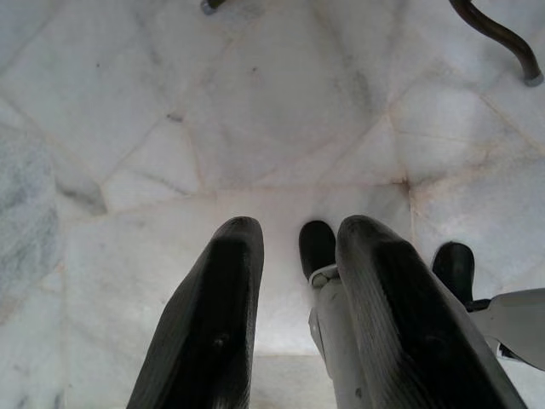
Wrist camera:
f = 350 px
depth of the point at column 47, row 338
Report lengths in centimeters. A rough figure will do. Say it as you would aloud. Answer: seventy-one centimetres
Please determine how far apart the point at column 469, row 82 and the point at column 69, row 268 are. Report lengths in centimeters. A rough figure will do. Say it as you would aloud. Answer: eighty-eight centimetres
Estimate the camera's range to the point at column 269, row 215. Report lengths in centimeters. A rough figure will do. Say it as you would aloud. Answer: sixty-eight centimetres
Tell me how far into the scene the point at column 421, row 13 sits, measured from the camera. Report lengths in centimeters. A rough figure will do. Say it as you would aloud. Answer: sixty-seven centimetres
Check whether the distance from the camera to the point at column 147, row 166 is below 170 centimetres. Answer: yes
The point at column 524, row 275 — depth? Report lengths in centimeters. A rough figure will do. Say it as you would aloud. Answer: sixty-five centimetres
